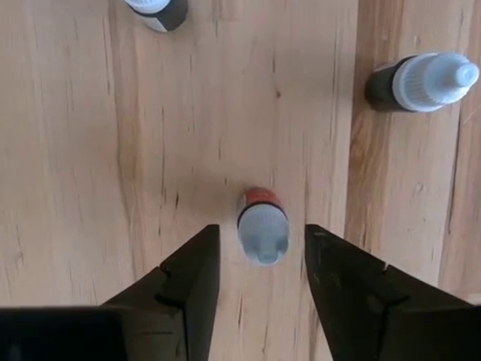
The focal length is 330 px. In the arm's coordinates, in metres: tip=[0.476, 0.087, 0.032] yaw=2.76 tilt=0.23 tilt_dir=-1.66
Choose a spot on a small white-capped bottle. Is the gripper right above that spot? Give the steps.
Small white-capped bottle: pixel (428, 80)
Where the gripper would land: (266, 236)
Offset right in the image ~ 0.046 m
Offset up in the image ~ 0.050 m
Image right, in the arm's axes = (cos(yaw), sin(yaw)) = (cos(2.76), sin(2.76)) = (-0.928, 0.372)
Image up, in the arm's axes = (-sin(yaw), cos(yaw)) = (-0.372, -0.928)
Move = offset right * image right + offset up * image up = 0.046 * (-0.928, 0.372) + 0.050 * (-0.372, -0.928) = (-0.061, -0.029) m
Goal = tip + move = (0.476, 0.087) + (-0.061, -0.029) = (0.415, 0.058) m
Distance to move = sqrt((-0.061)**2 + (-0.029)**2) = 0.068 m
Lined up (within 0.02 m)? 0.068 >= 0.02, so no
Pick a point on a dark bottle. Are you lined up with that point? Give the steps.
Dark bottle: pixel (156, 19)
Where the gripper would land: (266, 236)
Offset right in the image ~ -0.039 m
Offset up in the image ~ 0.075 m
Image right, in the arm's axes = (cos(yaw), sin(yaw)) = (cos(2.76), sin(2.76)) = (-0.928, 0.372)
Image up, in the arm's axes = (-sin(yaw), cos(yaw)) = (-0.372, -0.928)
Move = offset right * image right + offset up * image up = -0.039 * (-0.928, 0.372) + 0.075 * (-0.372, -0.928) = (0.008, -0.084) m
Goal = tip + move = (0.476, 0.087) + (0.008, -0.084) = (0.484, 0.003) m
Distance to move = sqrt(0.008**2 + (-0.084)**2) = 0.084 m
Lined up (within 0.02 m)? 0.084 >= 0.02, so no
